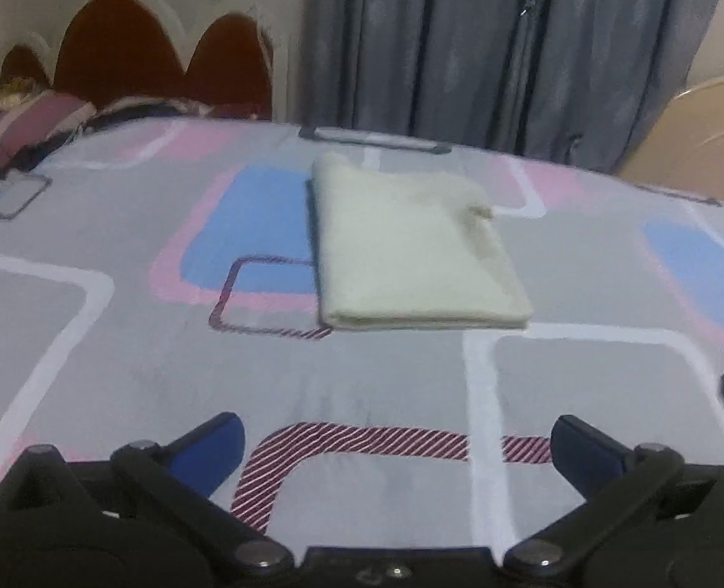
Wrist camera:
Estimate the camera's range to the spot at (76,77). approximately 1525 mm
Is the spot at (662,105) nearer the camera than the spot at (369,403), or is it the reverse? the spot at (369,403)
Estimate the distance between the camera and the spot at (488,315). approximately 383 mm
The spot at (647,358): less than 200 mm from camera? no
Who's closer to the camera, the spot at (455,455) or the spot at (537,136)? the spot at (455,455)
